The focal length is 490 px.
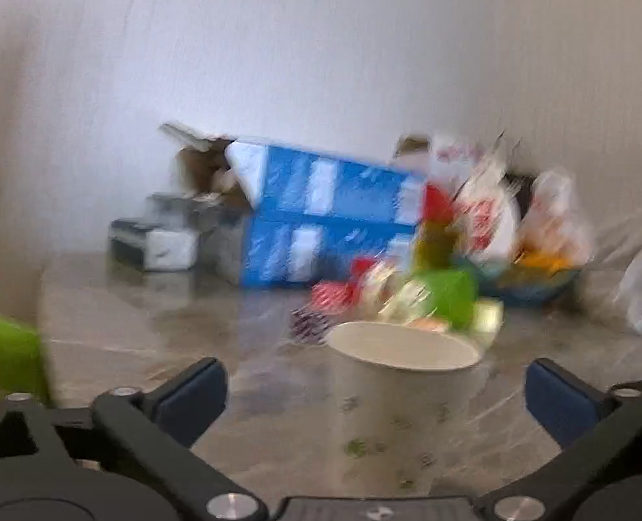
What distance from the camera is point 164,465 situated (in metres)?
0.070

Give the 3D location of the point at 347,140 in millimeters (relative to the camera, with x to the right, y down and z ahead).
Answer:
(56, -263, 1049)

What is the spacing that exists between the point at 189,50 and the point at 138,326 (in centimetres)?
59.5

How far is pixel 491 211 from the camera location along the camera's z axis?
76.6 cm

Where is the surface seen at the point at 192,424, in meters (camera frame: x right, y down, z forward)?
(-0.033, 0.042, 0.117)

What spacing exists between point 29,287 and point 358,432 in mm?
749

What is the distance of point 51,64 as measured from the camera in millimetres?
692

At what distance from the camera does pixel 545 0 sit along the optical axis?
1.157m

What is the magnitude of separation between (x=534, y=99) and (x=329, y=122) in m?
0.622

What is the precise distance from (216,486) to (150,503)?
0.035ft

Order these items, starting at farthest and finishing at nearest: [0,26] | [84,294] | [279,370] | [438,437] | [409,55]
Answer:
[409,55], [0,26], [84,294], [279,370], [438,437]

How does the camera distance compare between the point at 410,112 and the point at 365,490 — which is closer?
the point at 365,490

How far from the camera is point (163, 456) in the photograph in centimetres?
7.3

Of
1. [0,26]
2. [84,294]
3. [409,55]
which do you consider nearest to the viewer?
[84,294]

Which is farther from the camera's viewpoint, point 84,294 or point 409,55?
point 409,55

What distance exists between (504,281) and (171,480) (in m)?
0.740

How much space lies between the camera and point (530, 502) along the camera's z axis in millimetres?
57

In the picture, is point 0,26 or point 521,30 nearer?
point 0,26

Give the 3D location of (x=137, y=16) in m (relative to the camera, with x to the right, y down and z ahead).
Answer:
(-0.342, -0.434, 0.756)

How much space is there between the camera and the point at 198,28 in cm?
82.2

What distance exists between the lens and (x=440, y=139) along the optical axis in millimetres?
1049

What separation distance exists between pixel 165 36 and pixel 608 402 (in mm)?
900

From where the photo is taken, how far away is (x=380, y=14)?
1.032 metres
